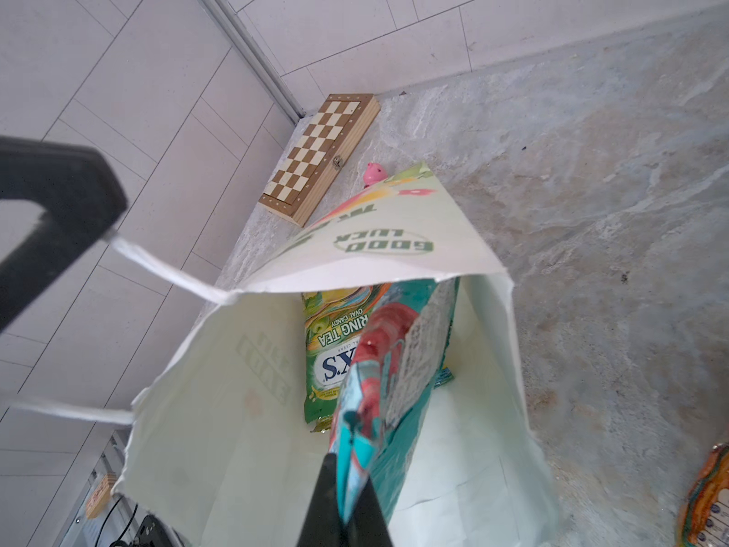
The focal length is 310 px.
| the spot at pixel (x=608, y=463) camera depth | 23 centimeters. |
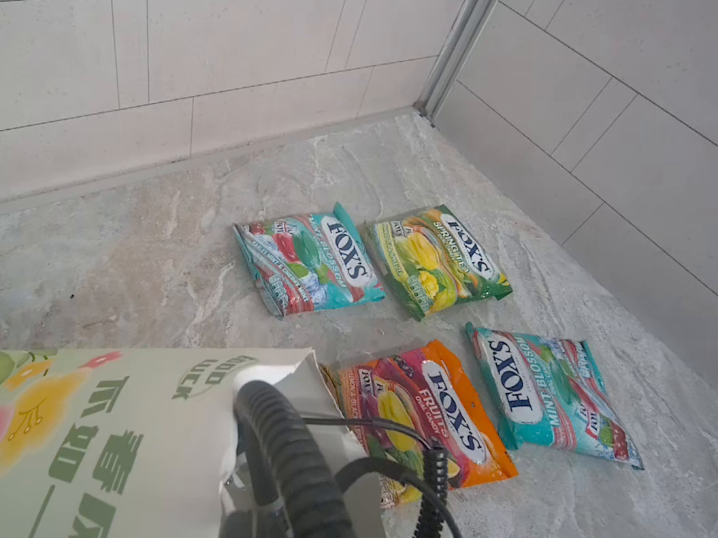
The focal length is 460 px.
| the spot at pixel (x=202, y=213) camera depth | 54 centimeters. |
